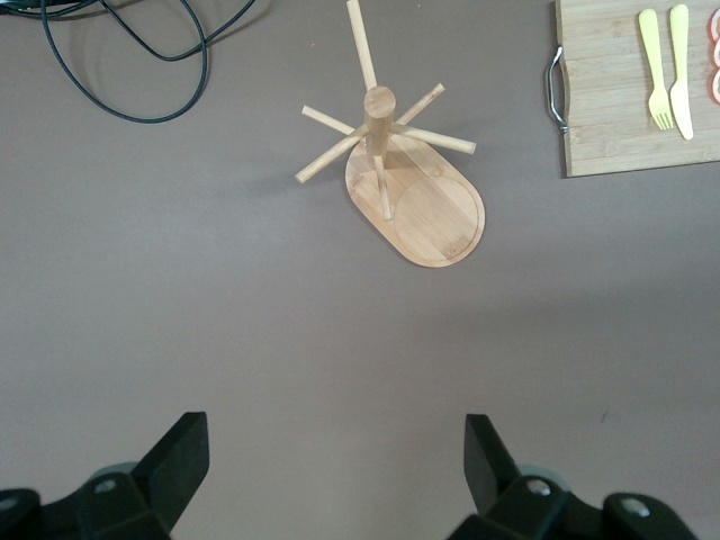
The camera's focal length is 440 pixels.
**Question:** The surface at [266, 212] is how far from the surface at [570, 420]?
A: 22 inches
B: 54 inches
C: 34 inches
D: 14 inches
**Answer:** A

**Question:** Give me the range from the camera to the rack near [416, 198].
A: 24 inches
B: 160 inches
C: 85 inches
D: 45 inches
**Answer:** A

**Question:** Is the surface at [266, 212] more distant from the camera than 50 inches?
A: No
B: Yes
**Answer:** A

**Question:** I'm trying to figure out if the surface at [167, 506] or the surface at [341, 174] is closer to the camera. Which?
A: the surface at [341, 174]
B: the surface at [167, 506]
**Answer:** B

**Question:** At what distance from the camera does the surface at [570, 420] appear?
A: 38 inches
B: 26 inches
**Answer:** B

**Question:** What depth does the camera see the surface at [504, 174] at?
A: 24 inches
B: 50 inches
**Answer:** A

